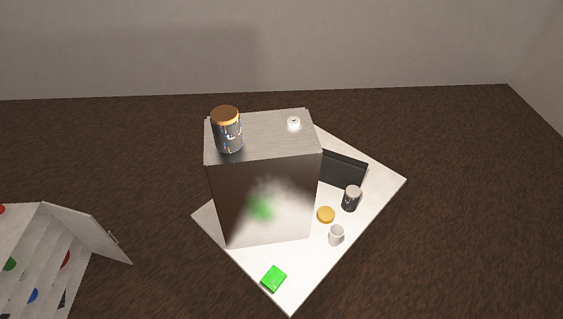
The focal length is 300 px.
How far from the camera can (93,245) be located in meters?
2.113

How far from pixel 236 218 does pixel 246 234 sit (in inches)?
5.55

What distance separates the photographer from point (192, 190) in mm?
2668

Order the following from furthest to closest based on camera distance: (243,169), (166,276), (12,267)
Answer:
(166,276), (12,267), (243,169)

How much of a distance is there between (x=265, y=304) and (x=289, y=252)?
93.9 cm

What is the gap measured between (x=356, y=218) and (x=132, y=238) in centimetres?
183.3

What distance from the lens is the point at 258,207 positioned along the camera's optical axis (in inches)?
43.13

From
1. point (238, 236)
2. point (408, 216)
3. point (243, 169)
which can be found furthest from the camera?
point (408, 216)

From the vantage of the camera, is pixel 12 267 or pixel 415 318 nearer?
pixel 12 267

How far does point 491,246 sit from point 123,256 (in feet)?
9.123

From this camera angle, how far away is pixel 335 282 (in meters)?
2.125

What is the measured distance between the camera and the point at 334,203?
1473mm

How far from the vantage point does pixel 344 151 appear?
5.633 ft

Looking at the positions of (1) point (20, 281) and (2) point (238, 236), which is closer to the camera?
(2) point (238, 236)

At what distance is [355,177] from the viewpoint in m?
1.403

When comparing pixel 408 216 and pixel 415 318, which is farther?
pixel 408 216

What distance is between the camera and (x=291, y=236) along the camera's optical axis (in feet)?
4.292

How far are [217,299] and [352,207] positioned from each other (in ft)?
4.106

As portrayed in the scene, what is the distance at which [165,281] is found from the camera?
2120mm

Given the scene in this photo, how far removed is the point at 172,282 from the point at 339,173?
1.499m

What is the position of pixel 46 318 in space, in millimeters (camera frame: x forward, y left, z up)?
(1829, 1452, -980)

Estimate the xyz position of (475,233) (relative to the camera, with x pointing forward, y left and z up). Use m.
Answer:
(2.395, -1.569, -0.600)

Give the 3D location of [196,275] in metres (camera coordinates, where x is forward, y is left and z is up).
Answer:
(2.151, 0.616, -0.843)
